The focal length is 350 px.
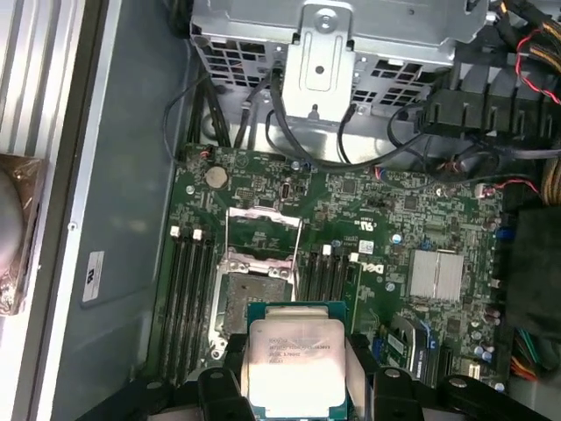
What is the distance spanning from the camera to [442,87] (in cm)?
25.5

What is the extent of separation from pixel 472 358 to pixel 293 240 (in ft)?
0.630

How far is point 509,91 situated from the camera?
0.249m

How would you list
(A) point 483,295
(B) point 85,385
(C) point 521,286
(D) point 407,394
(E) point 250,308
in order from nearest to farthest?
1. (D) point 407,394
2. (E) point 250,308
3. (B) point 85,385
4. (C) point 521,286
5. (A) point 483,295

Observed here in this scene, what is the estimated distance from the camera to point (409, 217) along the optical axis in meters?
0.319

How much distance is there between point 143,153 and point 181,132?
8.4 centimetres

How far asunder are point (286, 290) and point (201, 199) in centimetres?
11.5

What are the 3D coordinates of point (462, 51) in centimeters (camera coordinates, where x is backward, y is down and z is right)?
(-24.4, -11.5, 13.0)

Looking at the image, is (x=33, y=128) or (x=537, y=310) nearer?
(x=537, y=310)

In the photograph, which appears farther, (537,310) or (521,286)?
(521,286)

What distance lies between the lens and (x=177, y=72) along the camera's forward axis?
30.3cm

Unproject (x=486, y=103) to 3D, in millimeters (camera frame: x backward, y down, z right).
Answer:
(-250, -80, 151)

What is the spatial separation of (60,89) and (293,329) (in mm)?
358

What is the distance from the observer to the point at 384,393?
99 mm

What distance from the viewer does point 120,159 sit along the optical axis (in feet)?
0.710

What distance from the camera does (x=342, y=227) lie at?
12.61 inches

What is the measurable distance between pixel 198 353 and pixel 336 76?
26.1 centimetres

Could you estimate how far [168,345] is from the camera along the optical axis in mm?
315

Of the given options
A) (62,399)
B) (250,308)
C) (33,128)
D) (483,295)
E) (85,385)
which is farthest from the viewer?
(33,128)

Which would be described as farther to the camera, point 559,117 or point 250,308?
point 559,117

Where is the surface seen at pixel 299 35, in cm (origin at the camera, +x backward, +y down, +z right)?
(-25.1, -13.0, 1.5)

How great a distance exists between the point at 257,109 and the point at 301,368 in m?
0.259

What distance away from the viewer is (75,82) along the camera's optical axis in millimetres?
178
